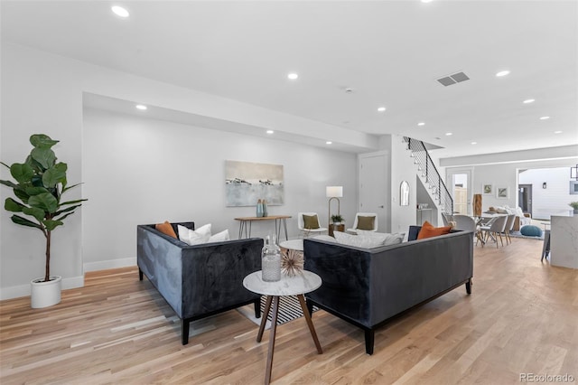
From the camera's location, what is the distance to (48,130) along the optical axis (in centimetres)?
330

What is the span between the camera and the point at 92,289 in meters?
3.45

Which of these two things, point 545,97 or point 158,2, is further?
point 545,97

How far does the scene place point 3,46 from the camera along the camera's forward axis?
3049 mm

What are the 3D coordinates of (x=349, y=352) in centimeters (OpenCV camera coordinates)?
(48, 126, 215)

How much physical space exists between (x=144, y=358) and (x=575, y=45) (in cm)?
506

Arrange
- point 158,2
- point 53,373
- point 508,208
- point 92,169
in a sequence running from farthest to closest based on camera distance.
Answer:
point 508,208, point 92,169, point 158,2, point 53,373

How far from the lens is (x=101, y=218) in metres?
4.29

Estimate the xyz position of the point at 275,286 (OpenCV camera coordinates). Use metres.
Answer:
(-0.10, 0.67, 1.92)

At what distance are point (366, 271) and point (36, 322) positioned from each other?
3133 mm

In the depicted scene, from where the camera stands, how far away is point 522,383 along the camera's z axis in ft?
5.92

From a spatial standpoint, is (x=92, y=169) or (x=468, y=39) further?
(x=92, y=169)

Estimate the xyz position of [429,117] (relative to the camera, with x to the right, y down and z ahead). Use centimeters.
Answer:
(284, -152, 550)

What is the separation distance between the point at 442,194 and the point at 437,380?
9964 mm

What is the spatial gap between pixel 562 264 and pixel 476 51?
14.1 ft

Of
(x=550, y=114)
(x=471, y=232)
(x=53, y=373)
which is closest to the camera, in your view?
(x=53, y=373)

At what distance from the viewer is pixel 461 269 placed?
3.21 meters

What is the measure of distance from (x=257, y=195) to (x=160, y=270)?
3.35m

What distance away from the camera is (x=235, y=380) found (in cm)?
181

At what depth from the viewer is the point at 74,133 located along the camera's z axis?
3.45 m

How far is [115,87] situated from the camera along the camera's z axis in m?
3.64

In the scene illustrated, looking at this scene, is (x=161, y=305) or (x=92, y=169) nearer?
(x=161, y=305)

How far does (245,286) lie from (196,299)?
614 mm
